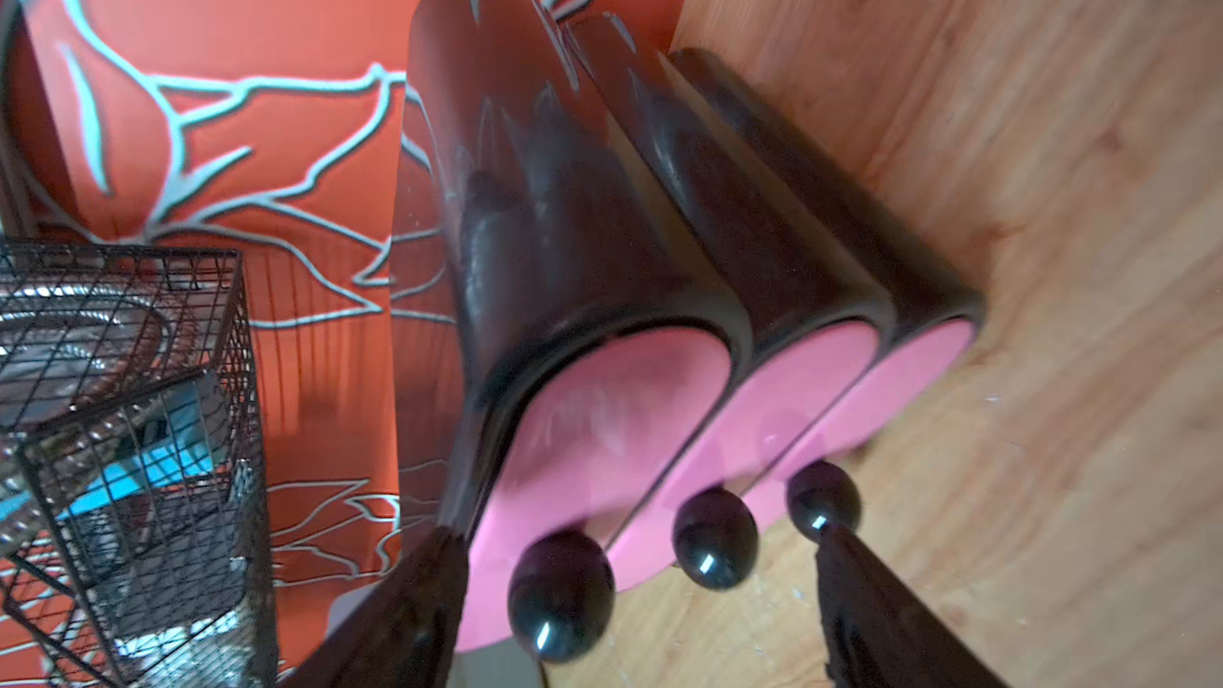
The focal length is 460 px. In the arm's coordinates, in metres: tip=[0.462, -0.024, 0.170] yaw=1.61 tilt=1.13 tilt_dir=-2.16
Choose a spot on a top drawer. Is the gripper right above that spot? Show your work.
Top drawer: at (559, 599)
Spot straight below the gripper: (998, 457)
Error right in the picture ≈ -0.041 m
Error up in the picture ≈ -0.025 m
Picture right, in the arm's axes = (cos(yaw), sin(yaw)) = (cos(1.61), sin(1.61)) = (-0.039, 0.999)
Picture up, in the arm's axes = (-sin(yaw), cos(yaw)) = (-0.999, -0.039)
Move = error right × picture right + error up × picture up = -0.041 × (-0.039, 0.999) + (-0.025) × (-0.999, -0.039) = (0.027, -0.040) m
Target = tip + move = (0.462, -0.024) + (0.027, -0.040) = (0.489, -0.064) m
Distance to move = √(0.027² + (-0.040)²) = 0.048 m
Lined up (within 0.02 m)? 0.048 ≥ 0.02, so no
